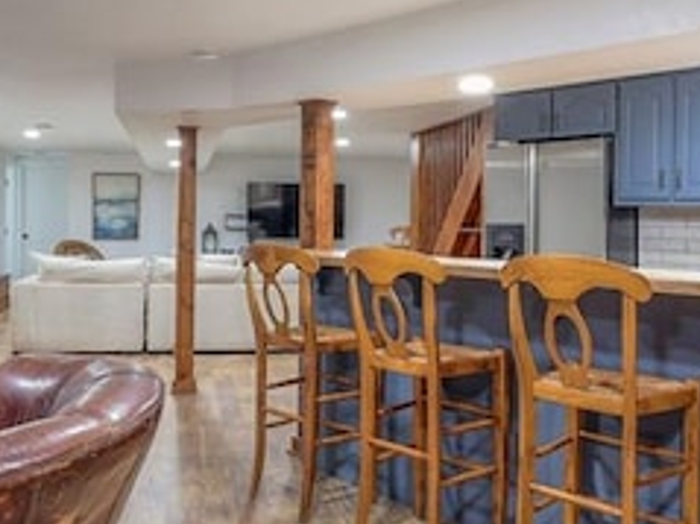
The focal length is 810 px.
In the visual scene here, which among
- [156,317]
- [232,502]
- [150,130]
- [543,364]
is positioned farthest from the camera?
[156,317]

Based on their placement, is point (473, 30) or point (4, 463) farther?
point (473, 30)

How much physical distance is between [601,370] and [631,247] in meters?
2.14

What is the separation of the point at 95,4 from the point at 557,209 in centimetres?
283

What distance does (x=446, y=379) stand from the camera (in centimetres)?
325

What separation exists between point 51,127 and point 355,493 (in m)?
5.67

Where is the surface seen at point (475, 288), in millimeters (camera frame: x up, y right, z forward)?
(-95, 493, 3253)

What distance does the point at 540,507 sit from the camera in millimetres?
2769

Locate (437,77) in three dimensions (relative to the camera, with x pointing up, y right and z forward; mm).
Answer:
(874, 405, 3775)

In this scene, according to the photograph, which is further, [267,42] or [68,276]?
[68,276]

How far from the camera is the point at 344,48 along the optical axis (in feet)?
13.5

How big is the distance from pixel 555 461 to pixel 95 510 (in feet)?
6.96

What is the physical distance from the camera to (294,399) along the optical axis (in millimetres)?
5084

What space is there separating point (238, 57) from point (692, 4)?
2691 millimetres

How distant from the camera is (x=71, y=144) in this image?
31.9 ft

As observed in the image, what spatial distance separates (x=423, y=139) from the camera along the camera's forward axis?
7542mm

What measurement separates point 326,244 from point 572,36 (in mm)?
2023

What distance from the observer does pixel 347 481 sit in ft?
12.5

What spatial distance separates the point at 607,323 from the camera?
2.80 metres

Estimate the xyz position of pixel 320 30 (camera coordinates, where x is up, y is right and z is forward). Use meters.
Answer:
(1.19, -0.16, 4.07)

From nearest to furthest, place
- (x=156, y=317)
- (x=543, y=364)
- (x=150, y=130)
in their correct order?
1. (x=543, y=364)
2. (x=150, y=130)
3. (x=156, y=317)

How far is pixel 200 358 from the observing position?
6.94m

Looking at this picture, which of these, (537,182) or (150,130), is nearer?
(537,182)
